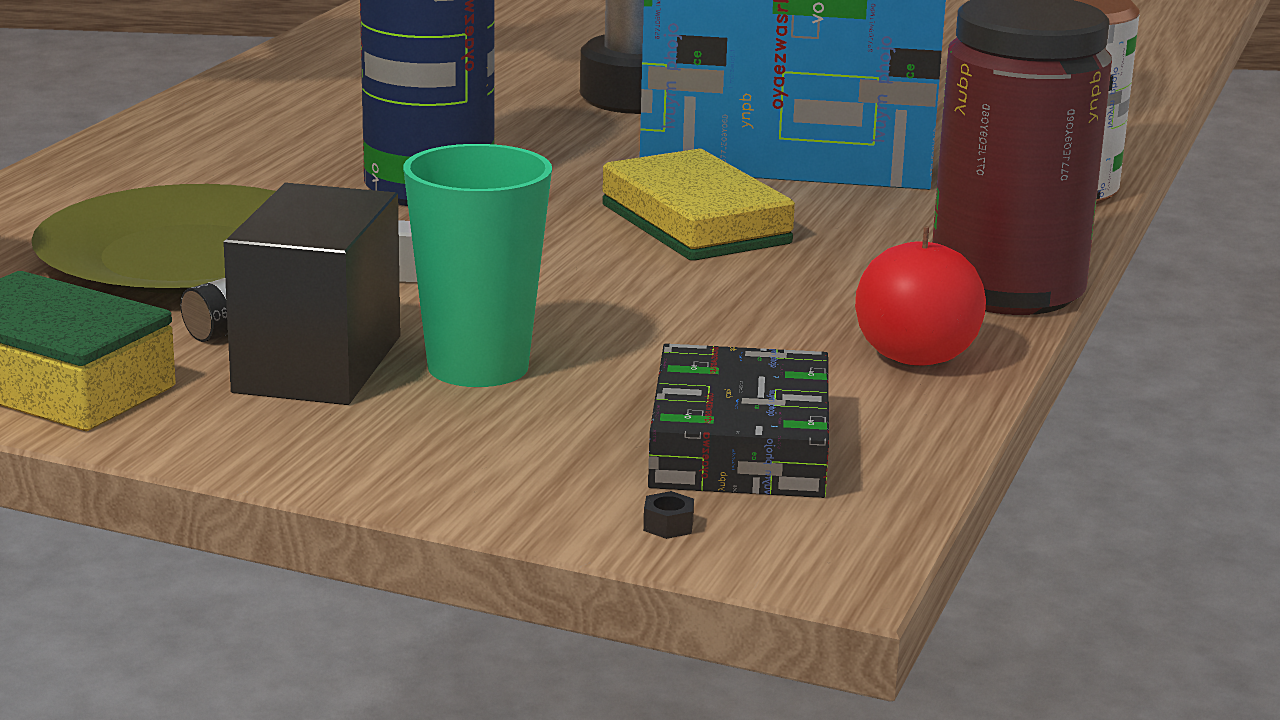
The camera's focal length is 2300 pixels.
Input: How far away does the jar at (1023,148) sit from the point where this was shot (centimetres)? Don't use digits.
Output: one hundred nine centimetres
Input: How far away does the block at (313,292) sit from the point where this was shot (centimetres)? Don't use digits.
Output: ninety-nine centimetres
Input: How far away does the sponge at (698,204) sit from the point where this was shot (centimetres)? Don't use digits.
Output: one hundred twenty centimetres
